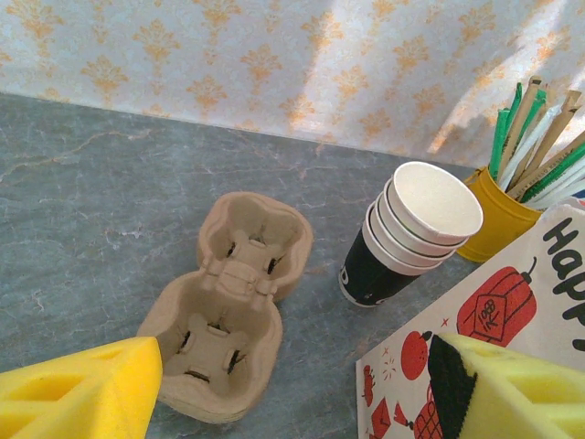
The true length of the brown pulp cup carrier, not its pixel size, is 21.4 cm.
The physical width of the brown pulp cup carrier comes out to 9.9 cm.
The yellow mug sits 45.3 cm from the camera.
The camera is separated from the cup stack ahead by 30.0 cm.
